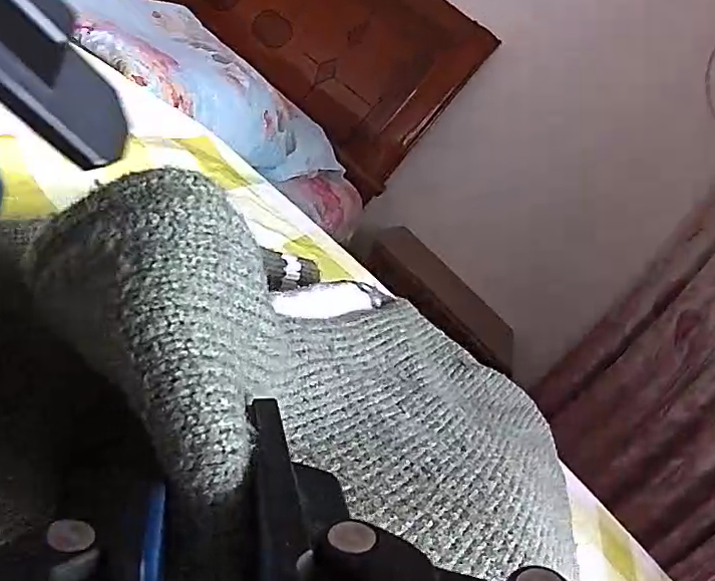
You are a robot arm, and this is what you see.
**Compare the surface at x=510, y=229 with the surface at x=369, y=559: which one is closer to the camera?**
The surface at x=369, y=559 is nearer the lens.

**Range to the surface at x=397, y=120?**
The depth is 1.69 meters.

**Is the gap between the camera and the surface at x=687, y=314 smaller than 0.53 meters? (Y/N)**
N.

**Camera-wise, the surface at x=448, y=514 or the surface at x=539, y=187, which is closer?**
Looks like the surface at x=448, y=514.

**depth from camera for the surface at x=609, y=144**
Depth: 1.67 meters.

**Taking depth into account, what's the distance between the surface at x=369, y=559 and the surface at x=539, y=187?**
My estimate is 1.78 meters.

